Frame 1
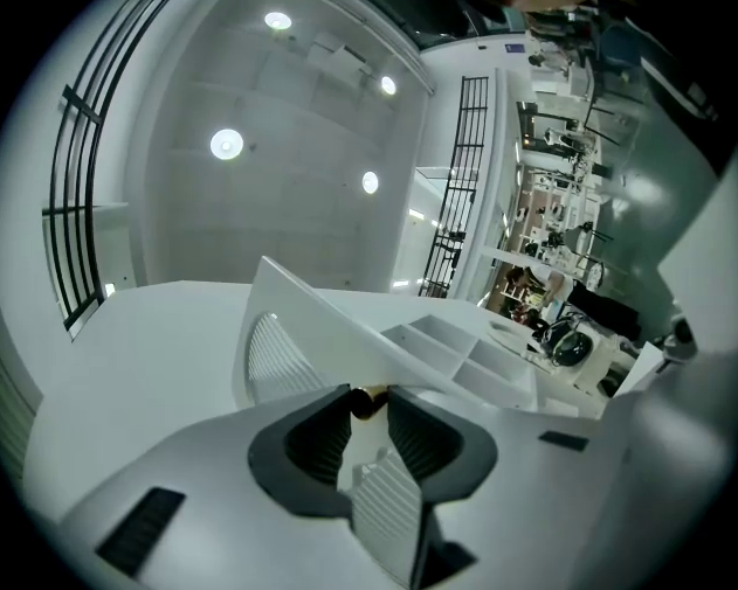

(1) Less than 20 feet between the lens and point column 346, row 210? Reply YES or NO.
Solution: YES
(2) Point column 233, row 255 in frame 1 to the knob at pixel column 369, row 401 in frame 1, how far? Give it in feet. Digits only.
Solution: 15.8
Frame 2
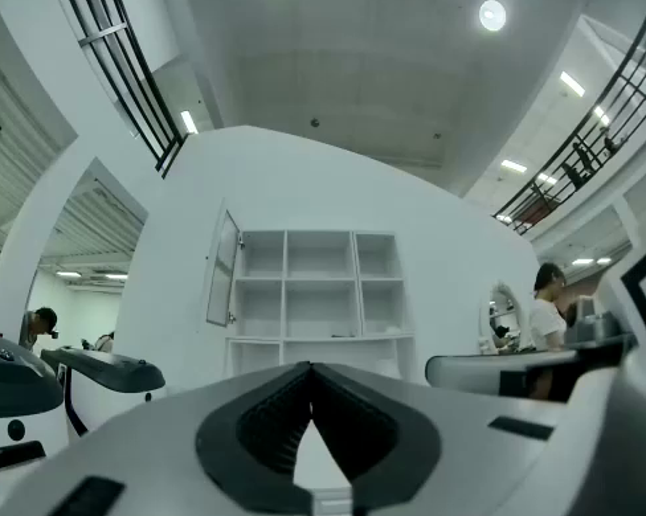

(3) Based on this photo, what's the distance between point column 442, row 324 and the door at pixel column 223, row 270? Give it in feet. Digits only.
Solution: 4.7
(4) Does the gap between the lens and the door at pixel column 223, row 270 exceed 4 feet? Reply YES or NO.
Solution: NO
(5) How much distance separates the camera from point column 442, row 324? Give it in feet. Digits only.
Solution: 4.1
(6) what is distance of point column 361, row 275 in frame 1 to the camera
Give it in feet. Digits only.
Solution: 19.9
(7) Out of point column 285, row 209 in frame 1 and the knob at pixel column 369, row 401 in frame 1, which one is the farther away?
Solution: point column 285, row 209 in frame 1
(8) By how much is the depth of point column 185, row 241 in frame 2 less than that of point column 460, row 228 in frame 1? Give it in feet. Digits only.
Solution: 10.4
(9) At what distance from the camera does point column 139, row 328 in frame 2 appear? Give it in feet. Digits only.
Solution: 3.5
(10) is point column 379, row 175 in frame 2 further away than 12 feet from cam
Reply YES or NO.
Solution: NO
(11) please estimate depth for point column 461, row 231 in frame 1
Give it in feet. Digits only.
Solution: 14.8
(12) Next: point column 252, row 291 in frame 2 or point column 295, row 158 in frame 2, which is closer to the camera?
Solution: point column 252, row 291 in frame 2
